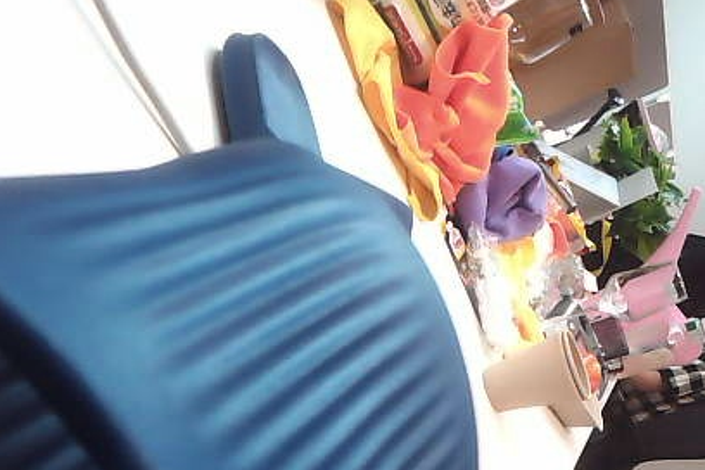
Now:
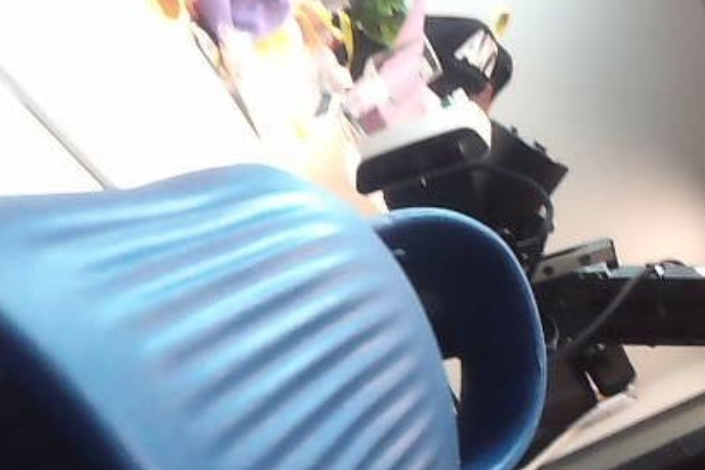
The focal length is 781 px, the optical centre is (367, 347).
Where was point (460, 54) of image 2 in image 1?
out of view
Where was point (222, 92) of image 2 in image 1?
[457, 285]
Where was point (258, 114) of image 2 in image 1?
[487, 310]
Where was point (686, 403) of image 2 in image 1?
out of view
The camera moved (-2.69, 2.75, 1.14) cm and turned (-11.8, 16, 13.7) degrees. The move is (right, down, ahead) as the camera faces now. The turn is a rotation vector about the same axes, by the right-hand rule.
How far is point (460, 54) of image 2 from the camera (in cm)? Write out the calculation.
Match in image 1: out of view, so can't triangulate
Depth ~ 193.2 cm
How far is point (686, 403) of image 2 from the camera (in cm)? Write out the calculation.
Match in image 1: out of view, so can't triangulate
Depth ~ 297.5 cm
